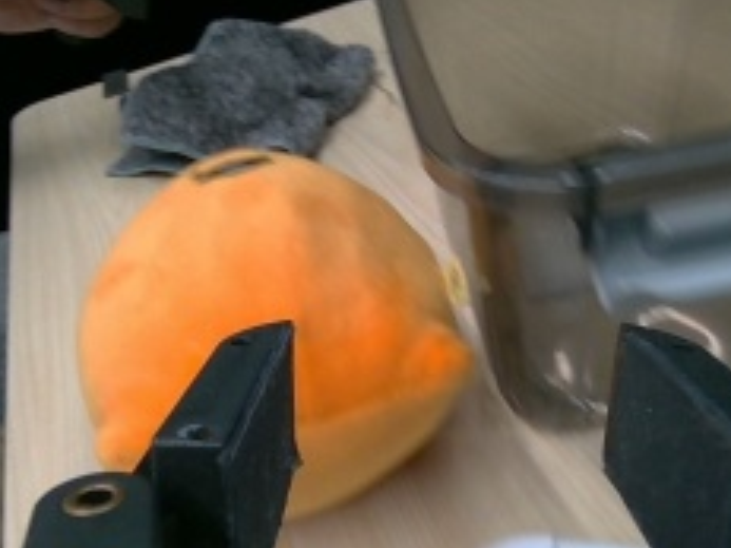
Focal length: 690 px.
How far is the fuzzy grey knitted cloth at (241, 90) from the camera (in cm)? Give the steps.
Real size ≈ 16.7 cm
Endpoints: (125, 106), (373, 72)
Apparent size = √((373 - 125)² + (106 - 72)²) = 250 px
Distance from the camera = focal length × real size / apparent size = 690 × 16.7 / 250 = 46.1 cm
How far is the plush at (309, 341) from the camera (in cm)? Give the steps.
Real size ≈ 12.1 cm
Endpoints: (97, 282), (463, 384)
Apparent size = √((463 - 97)² + (384 - 282)²) = 380 px
Distance from the camera = focal length × real size / apparent size = 690 × 12.1 / 380 = 22.0 cm
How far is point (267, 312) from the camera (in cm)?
19.2
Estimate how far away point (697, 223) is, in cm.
16.9
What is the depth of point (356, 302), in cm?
20.2
